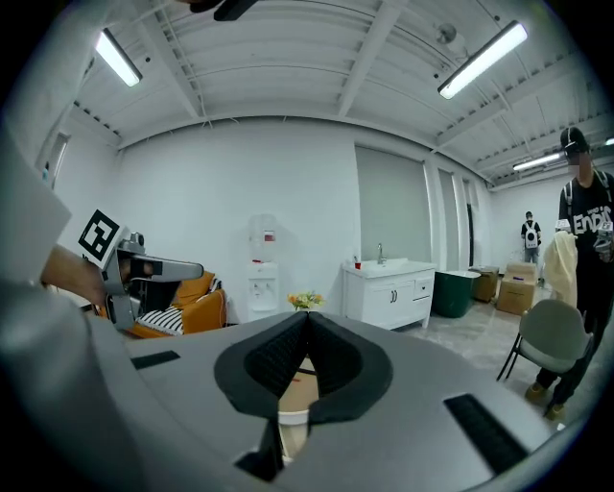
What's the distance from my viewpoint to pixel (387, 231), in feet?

6.3 ft or so.

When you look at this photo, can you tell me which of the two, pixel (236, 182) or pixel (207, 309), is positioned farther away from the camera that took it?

Pixel (236, 182) is further.

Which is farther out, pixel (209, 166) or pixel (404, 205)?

Pixel (404, 205) is deeper.

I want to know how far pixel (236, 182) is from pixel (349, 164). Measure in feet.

That's roughly 4.7 ft.

